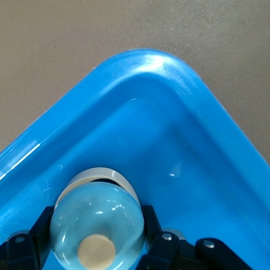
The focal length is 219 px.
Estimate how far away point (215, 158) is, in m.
0.125
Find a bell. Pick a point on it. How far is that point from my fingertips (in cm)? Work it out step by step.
Where the fingertips would meet: at (98, 215), depth ≈ 16.4 cm
Bell: at (97, 225), depth ≈ 11.4 cm
Ahead = object depth - fingertip depth = 11.4 - 16.4 = -5.0 cm
Right of the fingertips ≈ 0.2 cm
Down from the fingertips ≈ -1.3 cm
Total distance = √(ahead² + right² + down²) = √((-5.0)² + 0.2² + (-1.3)²) = 5.2 cm
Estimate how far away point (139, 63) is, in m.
0.109
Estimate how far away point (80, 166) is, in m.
0.150
